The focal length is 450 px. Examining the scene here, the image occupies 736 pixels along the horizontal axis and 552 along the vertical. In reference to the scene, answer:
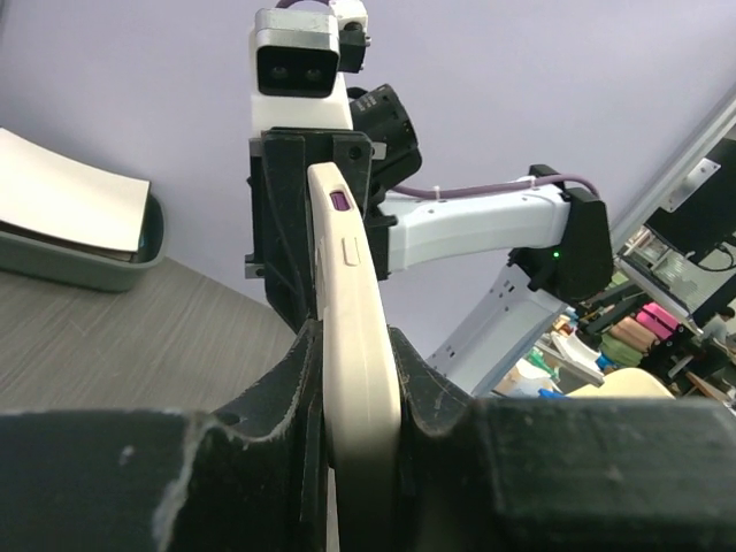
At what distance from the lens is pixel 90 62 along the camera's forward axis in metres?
0.678

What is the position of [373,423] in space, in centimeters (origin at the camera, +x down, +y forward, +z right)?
(2.5, 7.7, 0.1)

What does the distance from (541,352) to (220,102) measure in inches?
39.98

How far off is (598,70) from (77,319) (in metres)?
0.818

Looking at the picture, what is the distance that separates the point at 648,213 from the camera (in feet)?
2.555

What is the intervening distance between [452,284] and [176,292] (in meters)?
0.485

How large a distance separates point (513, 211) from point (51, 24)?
0.714 meters

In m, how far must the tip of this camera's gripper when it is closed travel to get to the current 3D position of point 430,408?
0.071

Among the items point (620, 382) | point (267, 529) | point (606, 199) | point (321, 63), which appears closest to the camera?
point (267, 529)

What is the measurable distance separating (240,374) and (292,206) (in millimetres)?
445

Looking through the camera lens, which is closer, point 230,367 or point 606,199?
point 230,367

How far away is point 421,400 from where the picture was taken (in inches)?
3.31

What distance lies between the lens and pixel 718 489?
3.1 centimetres

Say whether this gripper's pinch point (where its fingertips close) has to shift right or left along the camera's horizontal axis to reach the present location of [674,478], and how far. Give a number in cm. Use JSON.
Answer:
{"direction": "right", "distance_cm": 2.5}

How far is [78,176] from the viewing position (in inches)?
26.67

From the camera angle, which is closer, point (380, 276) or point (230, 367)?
point (380, 276)

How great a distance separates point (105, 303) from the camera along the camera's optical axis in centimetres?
59.6

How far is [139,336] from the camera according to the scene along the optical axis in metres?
0.583

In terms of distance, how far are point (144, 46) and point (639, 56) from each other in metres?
0.754

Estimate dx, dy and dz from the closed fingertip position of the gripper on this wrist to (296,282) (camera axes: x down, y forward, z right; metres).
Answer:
(-0.016, 0.092, -0.036)

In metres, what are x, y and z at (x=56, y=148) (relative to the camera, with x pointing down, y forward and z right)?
(-0.213, 0.733, -0.513)

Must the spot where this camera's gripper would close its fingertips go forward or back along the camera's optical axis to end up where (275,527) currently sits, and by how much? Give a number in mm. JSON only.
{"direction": "back", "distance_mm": 87}

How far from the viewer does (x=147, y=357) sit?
56.2 cm

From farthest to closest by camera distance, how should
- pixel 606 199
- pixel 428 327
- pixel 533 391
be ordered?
pixel 533 391 → pixel 428 327 → pixel 606 199

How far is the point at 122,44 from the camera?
66.9cm

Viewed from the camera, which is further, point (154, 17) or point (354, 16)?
point (154, 17)

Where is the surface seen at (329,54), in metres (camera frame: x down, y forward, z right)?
(-0.113, 0.226, -0.020)
